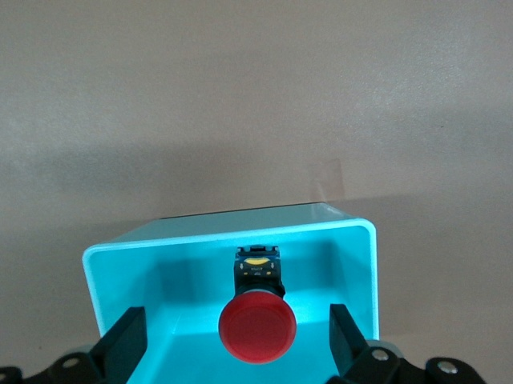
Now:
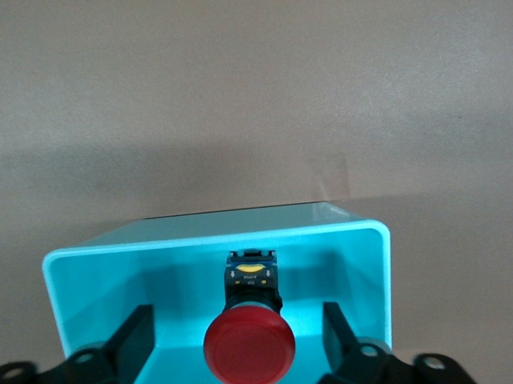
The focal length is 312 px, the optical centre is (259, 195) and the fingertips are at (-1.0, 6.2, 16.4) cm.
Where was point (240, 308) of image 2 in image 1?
[249, 294]
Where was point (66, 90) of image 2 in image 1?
[92, 104]
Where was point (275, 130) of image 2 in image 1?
[277, 139]
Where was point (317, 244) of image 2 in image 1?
[316, 239]
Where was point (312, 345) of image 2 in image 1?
[311, 330]
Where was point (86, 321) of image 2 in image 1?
[117, 308]
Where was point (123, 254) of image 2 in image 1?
[145, 249]
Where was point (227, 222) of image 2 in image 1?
[236, 221]
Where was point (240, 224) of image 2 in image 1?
[248, 222]
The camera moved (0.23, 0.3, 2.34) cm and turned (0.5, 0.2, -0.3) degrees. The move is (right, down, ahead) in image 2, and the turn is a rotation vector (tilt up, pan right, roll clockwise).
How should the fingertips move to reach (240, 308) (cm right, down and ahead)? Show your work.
Same point in image 1: (249, 294)
Lens distortion: small
Corrected for the turn = (249, 294) rotated by (-0.5, -0.2, 0.3) degrees = (247, 297)
Shift in y = 297 - 308 = -11 px
Pixels from centre = 297 - 195 = 102 px
Depth = (focal length * move down - pixels from centre * move ahead) / shift = (312 * 0.3 - 102 * 2.34) / (-11) = (93.6 - 238.68) / (-11) = -145.08 / (-11) = 13.2 cm
Right of the camera = (x - centre x) * depth / focal length = (240 - 259) * 13.2 / 312 = -0.8 cm
Down from the camera = (y - centre y) * depth / focal length = (308 - 195) * 13.2 / 312 = 4.8 cm
Offset = (right, down, depth) - fingertips = (-0.8, 4.8, 13.2) - (-1.0, 6.2, 16.4) = (0.2, -1.4, -3.2) cm
Would the fingertips close on that exact spot? maybe
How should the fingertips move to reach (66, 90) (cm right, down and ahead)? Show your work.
Same point in image 1: (92, 104)
Lens distortion: small
Corrected for the turn = (92, 104) rotated by (-0.5, -0.2, 0.3) degrees = (91, 106)
Shift in x = 91 - 66 = 25 px
Pixels from centre = 91 - 259 = -168 px
Depth = (focal length * move right - pixels from centre * move ahead) / shift = (312 * 0.23 - (-168) * 2.34) / 25 = (71.76 - (-393.12)) / 25 = 464.88 / 25 = 18.6 cm
Right of the camera ≈ -11.7 cm
Down from the camera ≈ -6.4 cm
Offset = (right, down, depth) - fingertips = (-11.7, -6.4, 18.6) - (-1.0, 6.2, 16.4) = (-10.7, -12.6, 2.2) cm
Would the fingertips close on that exact spot? no
